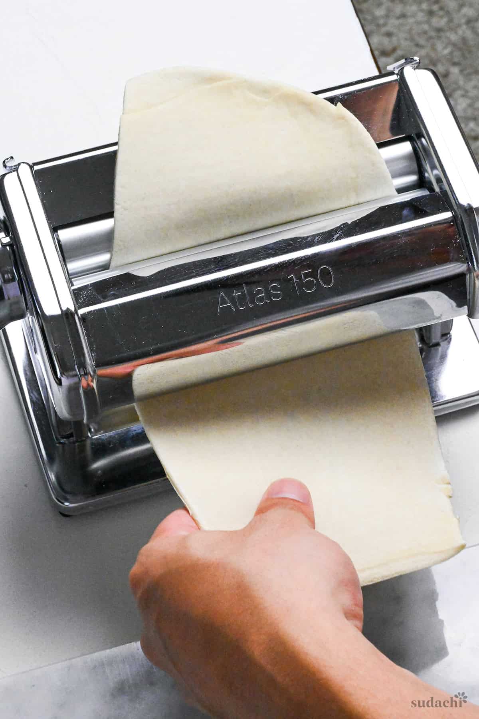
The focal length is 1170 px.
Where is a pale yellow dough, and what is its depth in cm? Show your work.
Location: (296, 402)
Edge pixels: (185, 68), (371, 578)
Span in the image = √((371 - 185)² + (578 - 68)²) = 543 px
True span ≈ 23.0 cm
Depth = focal length · true span / span in the image = 1170 · 23.0 / 543 = 49.6 cm
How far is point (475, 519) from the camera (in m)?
0.539
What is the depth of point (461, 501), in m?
0.543
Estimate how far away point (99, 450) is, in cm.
54.2
